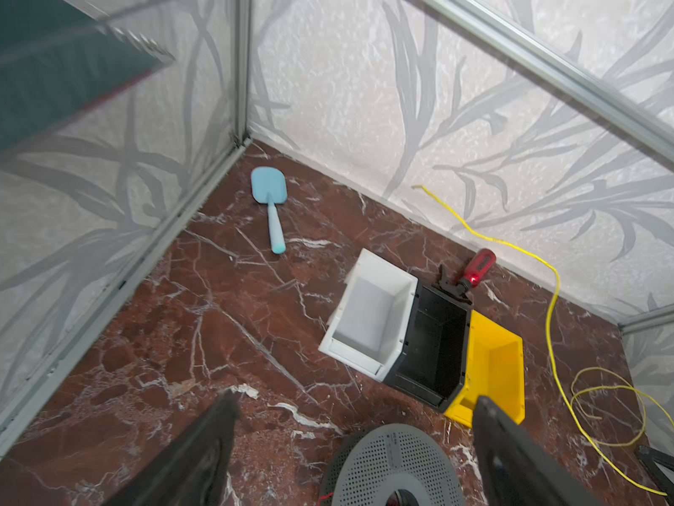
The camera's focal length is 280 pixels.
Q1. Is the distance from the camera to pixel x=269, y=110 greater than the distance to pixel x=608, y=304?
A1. No.

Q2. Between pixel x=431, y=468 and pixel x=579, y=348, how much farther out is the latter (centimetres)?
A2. Approximately 28.2 centimeters.

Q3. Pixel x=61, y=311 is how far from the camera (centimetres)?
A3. Approximately 43.5 centimeters.

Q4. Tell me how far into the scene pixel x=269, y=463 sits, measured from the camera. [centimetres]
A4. Approximately 40.9 centimeters.

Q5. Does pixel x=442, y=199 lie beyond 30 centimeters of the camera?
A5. Yes.

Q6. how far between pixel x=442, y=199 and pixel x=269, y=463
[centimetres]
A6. Approximately 61.6 centimeters.

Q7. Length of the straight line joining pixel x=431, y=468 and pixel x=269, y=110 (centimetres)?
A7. Approximately 71.6 centimeters.

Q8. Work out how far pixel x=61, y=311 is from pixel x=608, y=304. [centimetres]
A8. Approximately 124.3 centimeters.

